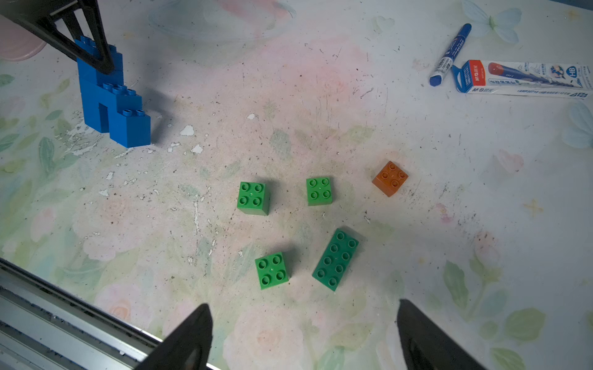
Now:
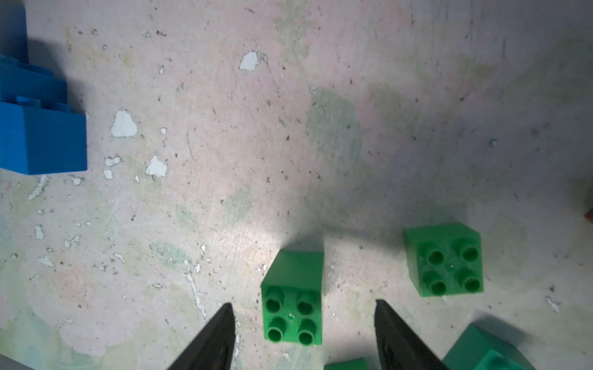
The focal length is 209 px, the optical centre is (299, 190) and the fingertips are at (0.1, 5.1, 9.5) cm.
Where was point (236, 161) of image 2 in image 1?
[237, 150]
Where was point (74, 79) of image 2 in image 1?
[171, 112]
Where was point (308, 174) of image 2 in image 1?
[268, 158]
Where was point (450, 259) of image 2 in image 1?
[319, 185]
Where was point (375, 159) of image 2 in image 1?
[295, 155]
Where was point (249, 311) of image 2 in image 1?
[225, 224]
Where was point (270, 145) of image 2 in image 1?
[253, 145]
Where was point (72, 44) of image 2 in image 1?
[177, 100]
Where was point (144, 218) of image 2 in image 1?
[181, 171]
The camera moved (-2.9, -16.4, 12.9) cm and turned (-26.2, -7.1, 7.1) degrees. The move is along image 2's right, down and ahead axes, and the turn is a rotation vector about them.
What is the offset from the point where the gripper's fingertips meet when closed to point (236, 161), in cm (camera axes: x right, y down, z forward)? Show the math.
Match in image 1: (237, 150)
Lens distortion: small
With the camera's turn undone = (237, 150) rotated by (26.2, 7.1, -7.1) degrees = (243, 45)
Parallax in y = 45 - 161 = -116 px
Pixels from centre = 45 - 190 = -145 px
Depth = (focal length * move down - pixels from centre * move ahead) / parallax = (209 * (-16.4) - (-145) * 12.9) / (-116) = (-3427.6 - (-1870.5)) / (-116) = -1557.1 / (-116) = 13.4 cm
Right of the camera: about -4.0 cm
Down from the camera: about -1.7 cm
From the fingertips = (right, down, depth) - fingertips = (-4.0, -1.7, 13.4) - (0.1, 5.1, 9.5) = (-4.1, -6.8, 3.9) cm
Between the fingers? no
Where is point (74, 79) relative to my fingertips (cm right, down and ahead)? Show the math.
Match in image 1: (171, 112)
Lens distortion: small
With the camera's turn undone = (171, 112) rotated by (26.2, 7.1, -7.1) degrees = (154, 5)
Parallax in x = 154 - 74 = 80 px
Pixels from centre = 154 - 299 = -145 px
Depth = (focal length * move right - pixels from centre * move ahead) / parallax = (209 * (-2.9) - (-145) * 12.9) / 80 = (-606.1 - (-1870.5)) / 80 = 1264.4 / 80 = 15.8 cm
Right of the camera: about -17.1 cm
Down from the camera: about -7.9 cm
From the fingertips = (right, down, depth) - fingertips = (-17.1, -7.9, 15.8) - (0.1, 5.1, 9.5) = (-17.2, -13.0, 6.3) cm
Between the fingers? no
